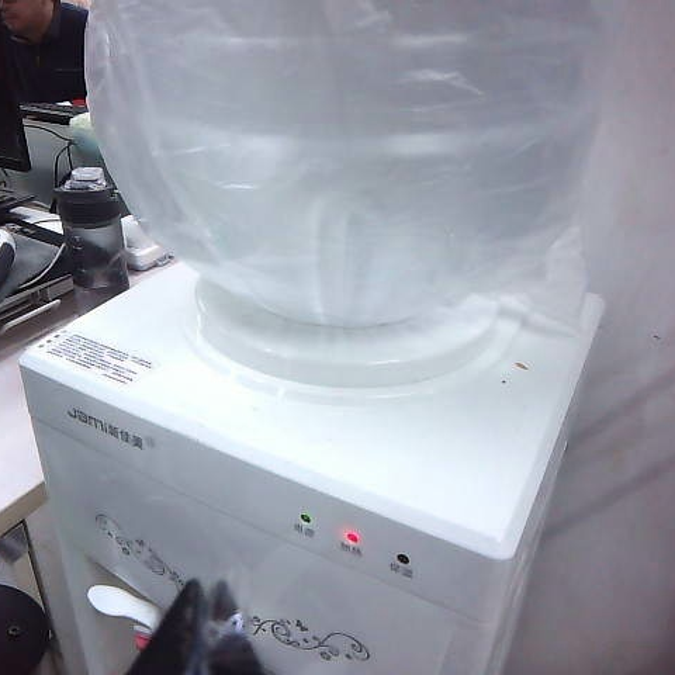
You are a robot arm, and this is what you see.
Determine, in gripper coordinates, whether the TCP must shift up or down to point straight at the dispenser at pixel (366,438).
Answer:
down
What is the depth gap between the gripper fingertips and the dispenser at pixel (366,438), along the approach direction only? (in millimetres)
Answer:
184 millimetres
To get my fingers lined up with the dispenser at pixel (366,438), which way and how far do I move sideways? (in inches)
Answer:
right: 2.3 inches
